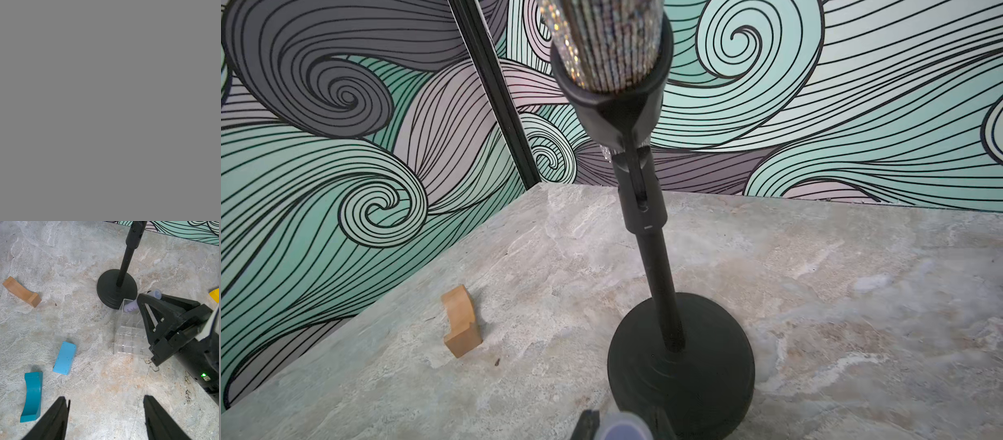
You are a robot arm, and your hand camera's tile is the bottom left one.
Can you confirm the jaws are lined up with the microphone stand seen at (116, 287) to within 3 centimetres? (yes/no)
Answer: No.
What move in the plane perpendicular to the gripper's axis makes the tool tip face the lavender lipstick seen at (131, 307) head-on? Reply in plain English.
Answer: The alignment correction needed for the lavender lipstick seen at (131, 307) in the gripper's frame is 5 centimetres to the right and 2 centimetres up.
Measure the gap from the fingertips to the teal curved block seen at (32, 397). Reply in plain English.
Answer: The gap from the gripper tips to the teal curved block seen at (32, 397) is around 20 centimetres.
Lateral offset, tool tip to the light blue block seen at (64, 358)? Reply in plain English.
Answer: Seen from the wrist camera, the light blue block seen at (64, 358) is offset from the fingertips by 8 centimetres to the left.
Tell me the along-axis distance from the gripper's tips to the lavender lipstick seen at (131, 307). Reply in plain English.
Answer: The lavender lipstick seen at (131, 307) lies ahead of the gripper tips, along the gripper axis, by 17 centimetres.
